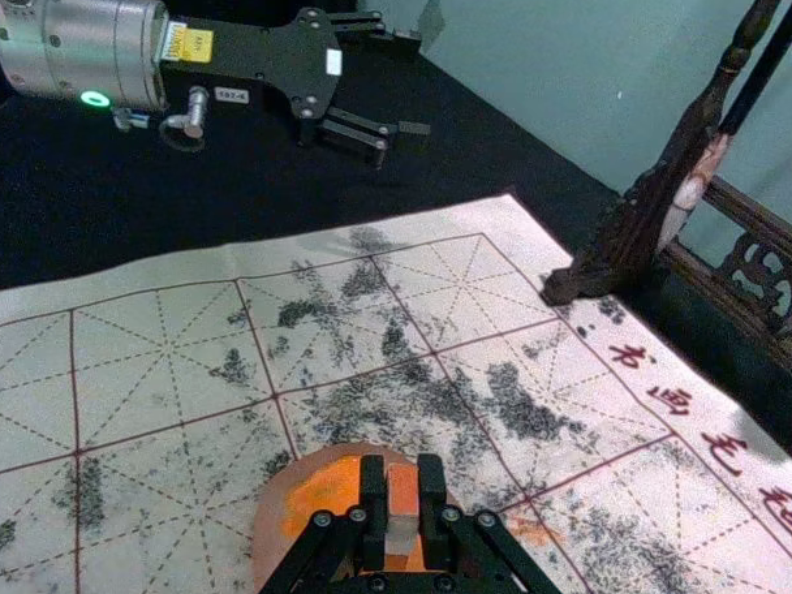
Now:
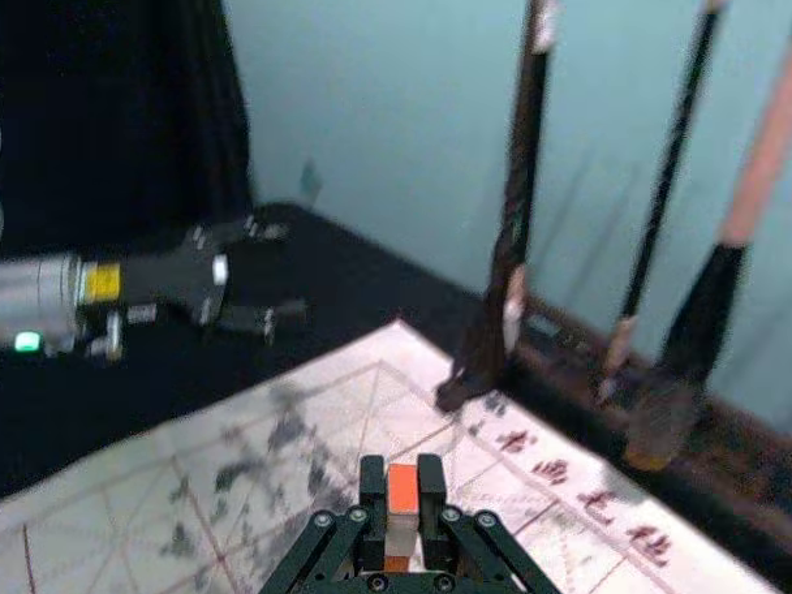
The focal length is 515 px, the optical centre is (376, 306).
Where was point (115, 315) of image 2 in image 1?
[200, 91]
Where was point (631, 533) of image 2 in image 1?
[764, 492]
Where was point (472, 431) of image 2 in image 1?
[581, 332]
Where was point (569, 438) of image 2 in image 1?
[697, 370]
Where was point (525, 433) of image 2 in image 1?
[643, 350]
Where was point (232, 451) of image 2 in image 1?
[302, 289]
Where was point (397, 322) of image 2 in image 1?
[509, 195]
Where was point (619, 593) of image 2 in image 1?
[739, 553]
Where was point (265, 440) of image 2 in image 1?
[339, 286]
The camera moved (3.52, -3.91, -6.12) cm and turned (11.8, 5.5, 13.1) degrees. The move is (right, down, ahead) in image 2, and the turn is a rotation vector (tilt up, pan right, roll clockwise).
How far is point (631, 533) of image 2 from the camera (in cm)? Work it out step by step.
Match in image 1: (764, 492)
Lens distortion: small
Corrected for the turn = (764, 492) rotated by (-11.8, -5.5, -13.1) degrees = (762, 511)
Parallax in x = 762 - 631 = 131 px
Pixels from centre = 762 - 376 = 386 px
Depth = (focal length * move right - pixels from centre * move ahead) / parallax = (515 * 3.52 - 386 * (-6.12)) / 131 = (1812.8 - (-2362.32)) / 131 = 4175.12 / 131 = 31.9 cm
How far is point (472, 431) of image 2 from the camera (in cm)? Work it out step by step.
Match in image 1: (581, 332)
Lens distortion: small
Corrected for the turn = (581, 332) rotated by (-11.8, -5.5, -13.1) degrees = (542, 396)
Parallax in x = 542 - 472 = 70 px
Pixels from centre = 542 - 376 = 166 px
Depth = (focal length * move right - pixels from centre * move ahead) / parallax = (515 * 3.52 - 166 * (-6.12)) / 70 = (1812.8 - (-1015.92)) / 70 = 2828.72 / 70 = 40.4 cm
